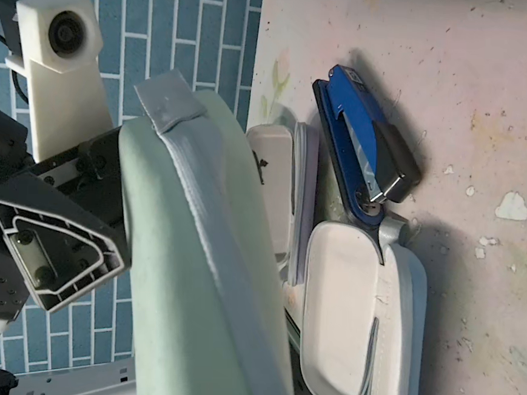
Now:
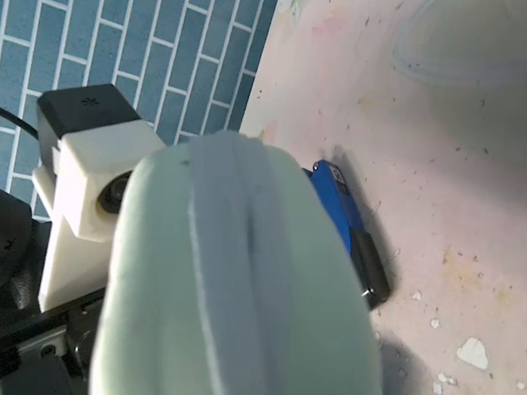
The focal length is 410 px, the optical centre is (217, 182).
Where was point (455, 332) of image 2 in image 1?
[491, 193]
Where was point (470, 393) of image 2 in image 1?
[513, 247]
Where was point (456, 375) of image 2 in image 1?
[498, 234]
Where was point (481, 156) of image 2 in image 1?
[497, 7]
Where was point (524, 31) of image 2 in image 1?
out of view
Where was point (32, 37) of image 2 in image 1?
hidden
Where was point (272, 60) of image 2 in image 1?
out of view
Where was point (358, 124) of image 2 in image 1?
[369, 20]
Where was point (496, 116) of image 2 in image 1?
out of view
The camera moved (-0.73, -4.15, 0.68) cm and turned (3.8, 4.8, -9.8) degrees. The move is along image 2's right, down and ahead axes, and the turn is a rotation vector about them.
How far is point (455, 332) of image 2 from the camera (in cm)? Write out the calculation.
Match in image 1: (491, 193)
Lens distortion: small, but non-square pixels can throw off triangulation
Depth by eye ≈ 28.0 cm
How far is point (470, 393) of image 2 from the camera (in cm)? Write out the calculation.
Match in image 1: (513, 247)
Lens distortion: small, but non-square pixels can throw off triangulation
Depth by eye ≈ 26.5 cm
